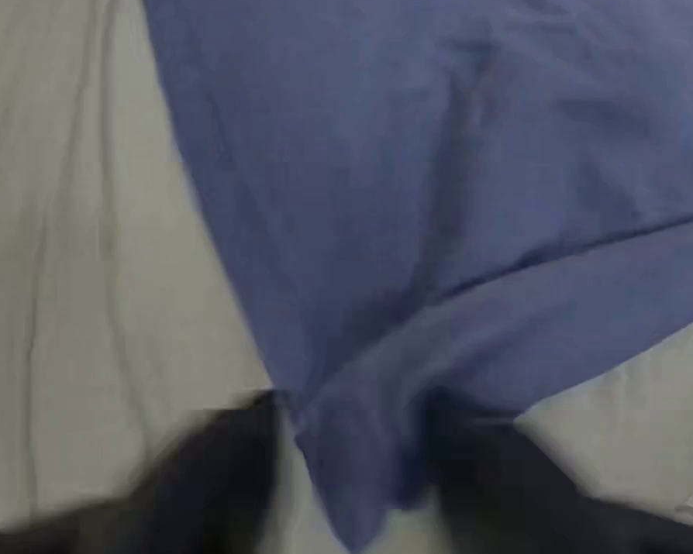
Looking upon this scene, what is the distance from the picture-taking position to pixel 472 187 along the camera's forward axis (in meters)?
0.158

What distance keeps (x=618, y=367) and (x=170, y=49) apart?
235 mm

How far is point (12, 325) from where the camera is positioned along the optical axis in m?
0.140

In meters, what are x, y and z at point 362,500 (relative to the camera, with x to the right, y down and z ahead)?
(0.005, 0.075, 0.137)

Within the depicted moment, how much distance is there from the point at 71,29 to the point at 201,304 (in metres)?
0.161

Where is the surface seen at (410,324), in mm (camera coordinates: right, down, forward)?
(21, 16, 144)

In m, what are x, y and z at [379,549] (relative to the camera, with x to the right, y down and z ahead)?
(0.011, 0.095, 0.136)

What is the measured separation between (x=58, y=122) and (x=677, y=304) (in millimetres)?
282

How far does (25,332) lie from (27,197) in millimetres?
56

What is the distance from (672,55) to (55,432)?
351 millimetres

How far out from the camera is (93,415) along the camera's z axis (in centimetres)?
13.7

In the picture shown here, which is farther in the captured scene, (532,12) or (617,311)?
(532,12)

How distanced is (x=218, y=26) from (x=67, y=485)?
0.202 m

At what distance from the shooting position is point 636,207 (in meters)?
0.163

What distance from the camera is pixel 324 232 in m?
0.154

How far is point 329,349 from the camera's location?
14.6cm

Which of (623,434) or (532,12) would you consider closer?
(623,434)

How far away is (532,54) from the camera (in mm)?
176

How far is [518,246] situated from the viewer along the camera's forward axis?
154 mm

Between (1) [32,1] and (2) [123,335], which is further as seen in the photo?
(1) [32,1]

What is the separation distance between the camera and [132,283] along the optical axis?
0.148 metres
